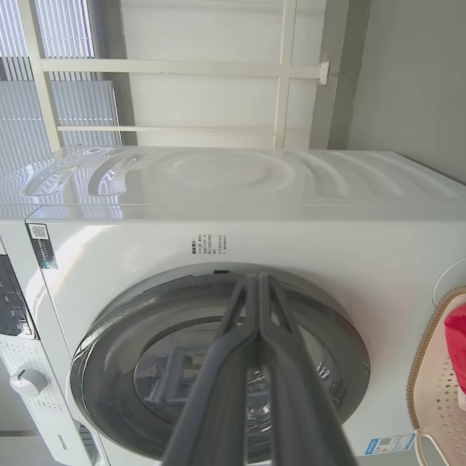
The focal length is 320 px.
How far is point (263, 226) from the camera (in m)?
0.379
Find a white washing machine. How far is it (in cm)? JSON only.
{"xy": [106, 246], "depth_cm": 39.5}
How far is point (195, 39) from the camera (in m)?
0.996
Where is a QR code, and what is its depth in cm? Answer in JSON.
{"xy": [37, 228], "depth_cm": 37.6}
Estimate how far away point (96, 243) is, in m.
0.391
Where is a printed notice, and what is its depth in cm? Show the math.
Position in the image: (210, 244)
Edges: (191, 244), (227, 244)
Apparent size = 227 − 191 = 36 px
Real size ≈ 4.6 cm
Depth = focal length × real size ÷ apparent size = 320 × 4.6 ÷ 36 = 40.9 cm
